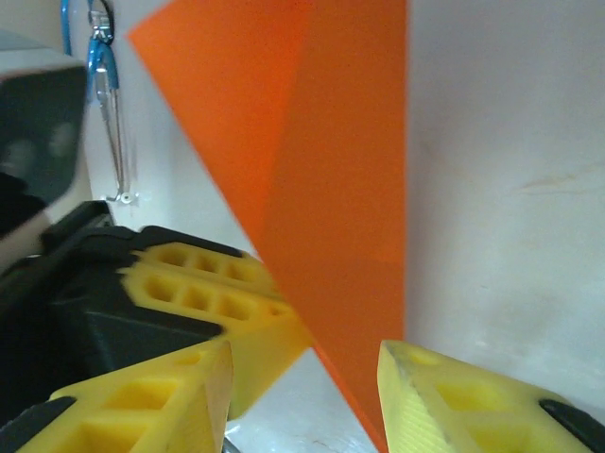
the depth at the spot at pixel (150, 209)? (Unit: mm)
roughly 389 millimeters

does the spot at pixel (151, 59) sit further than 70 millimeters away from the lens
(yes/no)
yes

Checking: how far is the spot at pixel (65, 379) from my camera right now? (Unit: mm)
roughly 112 millimeters

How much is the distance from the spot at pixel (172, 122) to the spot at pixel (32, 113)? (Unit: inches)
roughly 9.2 inches

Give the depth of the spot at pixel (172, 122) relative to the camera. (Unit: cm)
roughly 31.2 centimeters

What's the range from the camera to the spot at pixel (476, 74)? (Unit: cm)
roughly 12.1 centimeters

